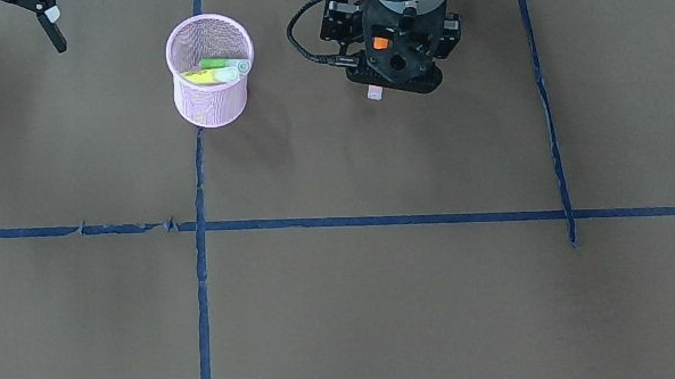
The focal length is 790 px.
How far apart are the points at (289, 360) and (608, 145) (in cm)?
43.8
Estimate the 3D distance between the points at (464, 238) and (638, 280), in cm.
18.6
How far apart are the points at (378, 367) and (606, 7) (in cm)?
53.2
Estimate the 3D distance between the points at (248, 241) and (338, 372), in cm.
16.0
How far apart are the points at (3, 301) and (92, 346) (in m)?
0.10
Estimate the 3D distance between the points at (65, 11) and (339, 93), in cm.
33.9
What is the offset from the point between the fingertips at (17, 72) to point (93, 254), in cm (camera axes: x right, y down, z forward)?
3.6, 17.8, 14.4
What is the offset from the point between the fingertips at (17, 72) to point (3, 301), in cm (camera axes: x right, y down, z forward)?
-5.1, 22.2, 12.3
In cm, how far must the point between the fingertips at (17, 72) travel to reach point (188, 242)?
26.5
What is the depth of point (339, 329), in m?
0.80
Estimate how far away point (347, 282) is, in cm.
81.7
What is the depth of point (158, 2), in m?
0.94
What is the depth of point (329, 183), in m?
0.86
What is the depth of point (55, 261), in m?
0.81
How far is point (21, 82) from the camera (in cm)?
89.3
